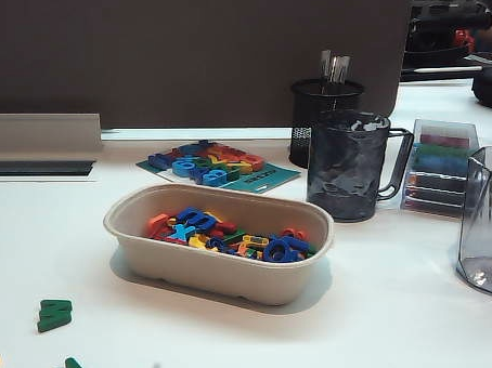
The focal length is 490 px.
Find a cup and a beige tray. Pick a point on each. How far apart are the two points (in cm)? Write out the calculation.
Cup: at (349, 139), depth ≈ 46.1 cm
Beige tray: at (267, 283), depth ≈ 35.9 cm
Difference in the image plane ≈ 14.8 cm
Depth difference = 46.1 − 35.9 = 10.2 cm
Distance = √(difference in the image plane² + depth difference²) = √(14.8² + 10.2²) = 18.0 cm
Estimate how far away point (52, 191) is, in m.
0.578
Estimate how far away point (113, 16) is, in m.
0.648
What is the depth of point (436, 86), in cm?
103.8
